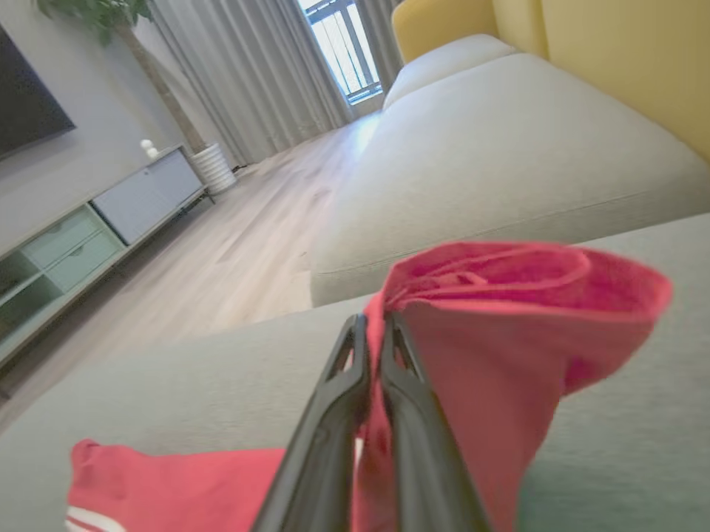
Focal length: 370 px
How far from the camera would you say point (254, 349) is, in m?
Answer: It's 0.369 metres away.
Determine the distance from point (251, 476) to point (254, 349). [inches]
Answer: Best guess: 6.6 inches.
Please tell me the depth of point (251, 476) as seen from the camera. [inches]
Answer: Roughly 8.4 inches from the viewpoint.
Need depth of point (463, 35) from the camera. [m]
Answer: About 2.233 metres from the camera.
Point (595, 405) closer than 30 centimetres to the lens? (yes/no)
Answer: yes
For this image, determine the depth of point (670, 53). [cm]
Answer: 47.4 centimetres.
